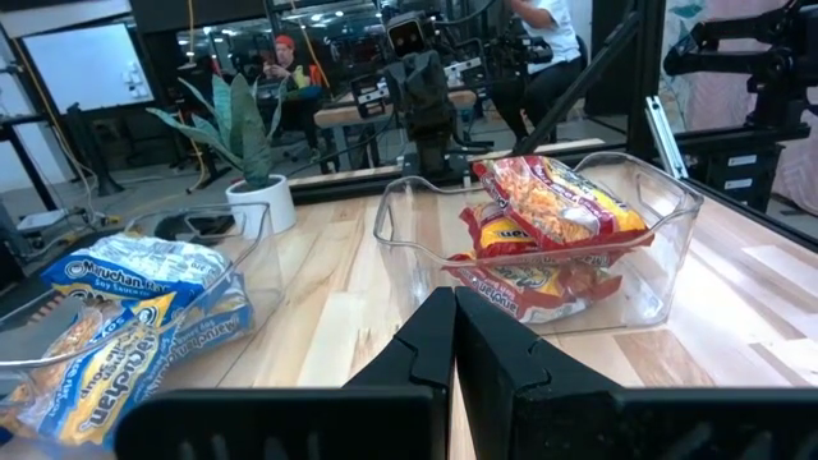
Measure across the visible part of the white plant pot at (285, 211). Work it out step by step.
Real size: about 9.2 cm
Edges: (234, 213), (291, 199)
Size in pixels = sqrt((291 - 234)^2 + (213 - 199)^2) = 59 px
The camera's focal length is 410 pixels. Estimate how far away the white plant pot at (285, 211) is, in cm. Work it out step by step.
Distance from the camera = focal length * real size / size in pixels = 410 * 9.2 / 59 = 63.9 cm
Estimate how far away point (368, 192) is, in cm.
80.2
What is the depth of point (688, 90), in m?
3.328
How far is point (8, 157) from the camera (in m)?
3.981
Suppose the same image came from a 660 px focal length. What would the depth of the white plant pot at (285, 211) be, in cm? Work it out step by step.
Distance from the camera = focal length * real size / size in pixels = 660 * 9.2 / 59 = 102.9 cm
